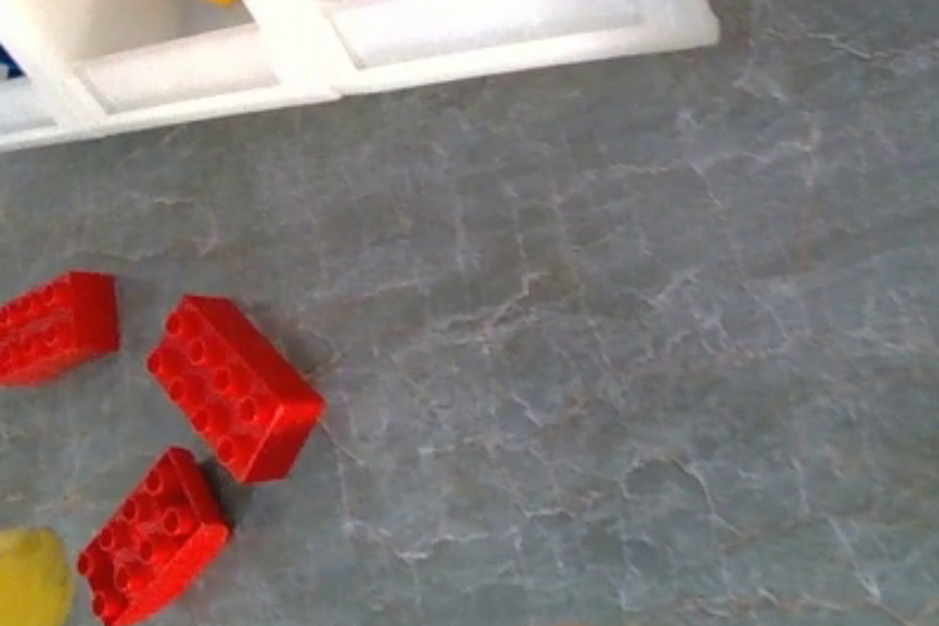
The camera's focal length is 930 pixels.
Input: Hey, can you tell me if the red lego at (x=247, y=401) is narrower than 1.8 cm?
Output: No
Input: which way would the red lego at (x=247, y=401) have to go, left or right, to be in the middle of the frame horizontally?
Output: right
